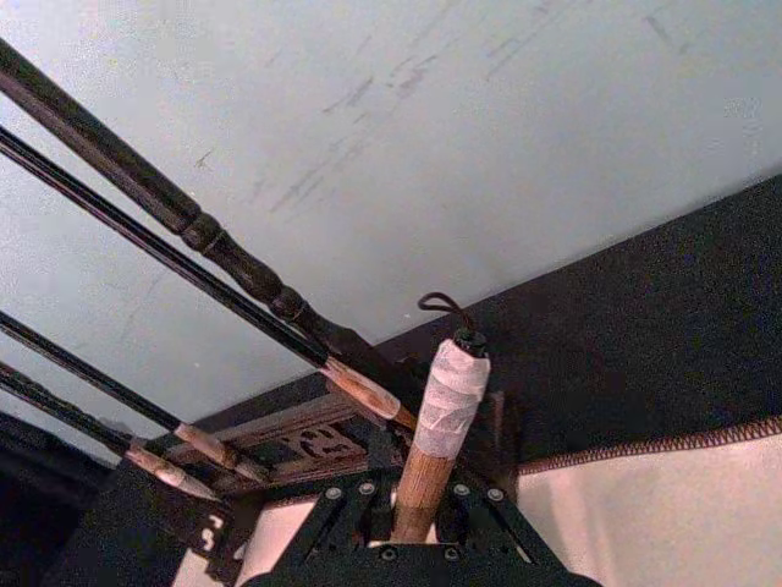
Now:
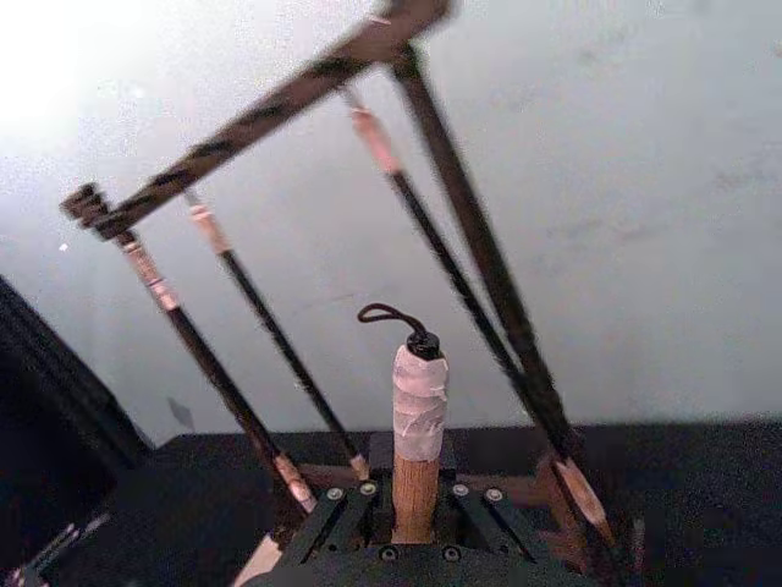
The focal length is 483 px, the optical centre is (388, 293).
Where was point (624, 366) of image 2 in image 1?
[471, 233]
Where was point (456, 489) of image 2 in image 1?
on the gripper
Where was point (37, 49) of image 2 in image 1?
out of view
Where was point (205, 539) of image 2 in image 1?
[152, 545]
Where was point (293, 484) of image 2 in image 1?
[160, 472]
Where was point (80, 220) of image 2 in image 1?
out of view
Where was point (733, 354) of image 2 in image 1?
[565, 181]
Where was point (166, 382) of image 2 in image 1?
[87, 403]
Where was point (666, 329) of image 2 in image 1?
[491, 178]
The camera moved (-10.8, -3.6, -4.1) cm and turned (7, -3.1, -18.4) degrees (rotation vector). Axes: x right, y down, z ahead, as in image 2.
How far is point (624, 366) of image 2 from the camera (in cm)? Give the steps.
Same point in image 1: (471, 233)
Lens distortion: small
With the camera's turn undone = (471, 233) rotated by (-7, 3.1, 18.4) degrees = (503, 325)
Shift in x = 503 − 624 = -121 px
Pixels from centre = 503 − 388 = 115 px
Depth = (focal length × move right − pixels from centre × move ahead) ÷ shift = (483 × (-10.8) − 115 × (-4.1)) ÷ (-121) = (-5216.4 − (-471.5)) ÷ (-121) = -4744.9 ÷ (-121) = 39.2 cm
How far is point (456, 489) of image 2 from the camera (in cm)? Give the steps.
Same point in image 1: it moves with the camera, so can't triangulate
Depth ≈ 13.7 cm
